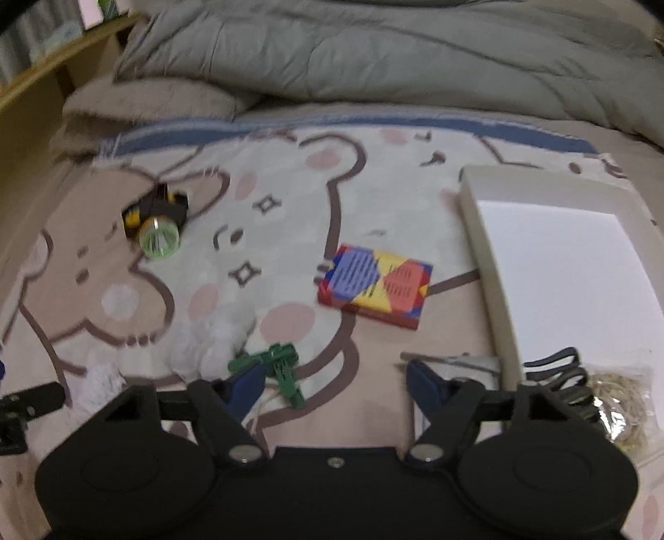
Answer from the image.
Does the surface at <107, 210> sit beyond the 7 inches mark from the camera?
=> yes
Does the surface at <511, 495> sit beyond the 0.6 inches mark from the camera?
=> yes
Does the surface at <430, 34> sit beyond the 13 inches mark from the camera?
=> yes
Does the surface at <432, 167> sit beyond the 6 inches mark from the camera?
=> yes
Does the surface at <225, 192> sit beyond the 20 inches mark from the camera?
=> no
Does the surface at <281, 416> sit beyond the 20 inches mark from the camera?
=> no
